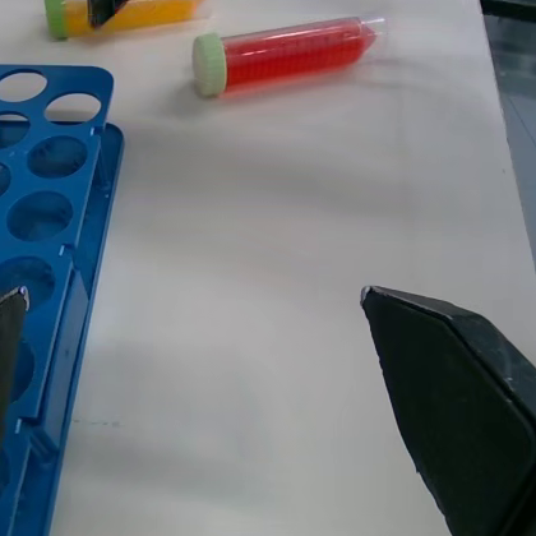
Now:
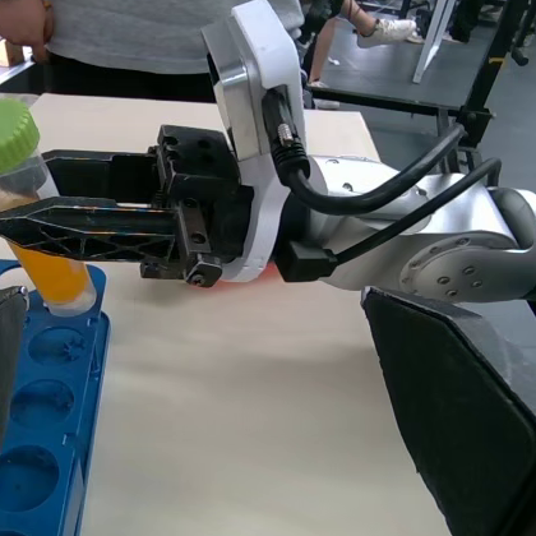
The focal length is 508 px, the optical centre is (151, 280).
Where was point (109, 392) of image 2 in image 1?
[119, 210]
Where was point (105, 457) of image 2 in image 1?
[113, 274]
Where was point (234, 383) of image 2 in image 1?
[254, 202]
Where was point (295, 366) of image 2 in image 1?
[324, 185]
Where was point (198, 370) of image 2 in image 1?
[216, 188]
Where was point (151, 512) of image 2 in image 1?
[157, 326]
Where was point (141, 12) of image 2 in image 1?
out of view
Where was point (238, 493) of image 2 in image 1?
[247, 310]
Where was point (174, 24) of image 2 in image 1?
out of view
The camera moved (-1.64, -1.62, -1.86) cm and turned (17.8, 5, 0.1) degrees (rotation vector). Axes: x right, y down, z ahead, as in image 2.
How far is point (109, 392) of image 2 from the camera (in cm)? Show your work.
In image 1: (119, 210)
Lens distortion: small
Without the rotation = (119, 210) rotated by (-17.8, -5, -0.1) degrees = (73, 369)
Shift in x = 73 − 109 = -36 px
Pixels from centre = 73 − 151 = -78 px
Depth = (focal length × move right − pixels from centre × move ahead) / shift = (508 × (-1.64) − (-78) × (-1.86)) / (-36) = (-833.12 − 145.08) / (-36) = -978.2 / (-36) = 27.2 cm
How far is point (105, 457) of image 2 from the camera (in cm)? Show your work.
In image 1: (113, 274)
Lens distortion: small
Without the rotation = (113, 274) rotated by (-17.8, -5, -0.1) degrees = (65, 438)
Shift in x = 65 − 105 = -40 px
Pixels from centre = 65 − 151 = -86 px
Depth = (focal length × move right − pixels from centre × move ahead) / shift = (508 × (-1.64) − (-86) × (-1.86)) / (-40) = (-833.12 − 159.96) / (-40) = -993.08 / (-40) = 24.8 cm
